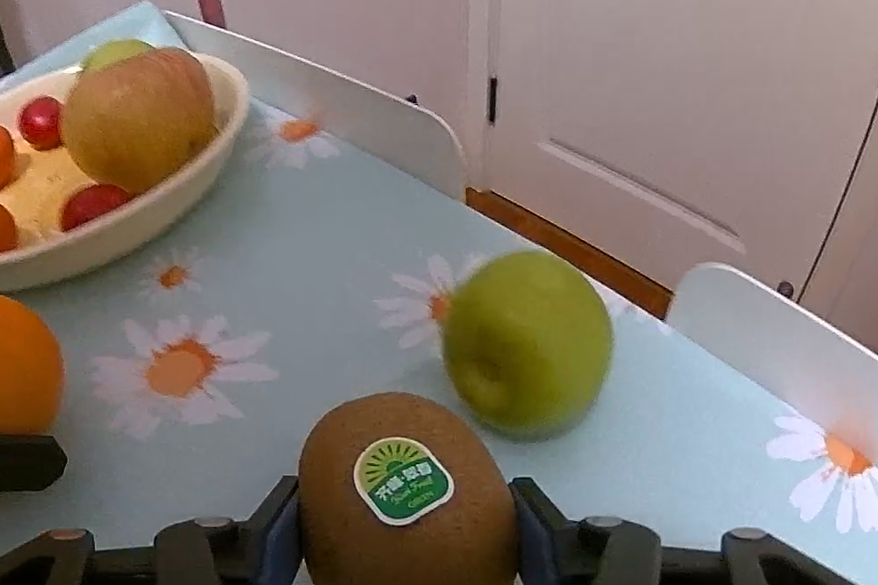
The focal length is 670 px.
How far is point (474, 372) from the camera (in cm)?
19.0
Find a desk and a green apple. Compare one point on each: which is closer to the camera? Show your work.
Desk: pixel (305, 286), depth ~ 25.4 cm
Green apple: pixel (527, 344), depth ~ 17.5 cm
Compare the depths: 17.5 < 25.4
Answer: green apple
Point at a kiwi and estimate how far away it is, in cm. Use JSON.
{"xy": [407, 513], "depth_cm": 11.7}
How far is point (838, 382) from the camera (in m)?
0.183
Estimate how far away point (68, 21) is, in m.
0.739
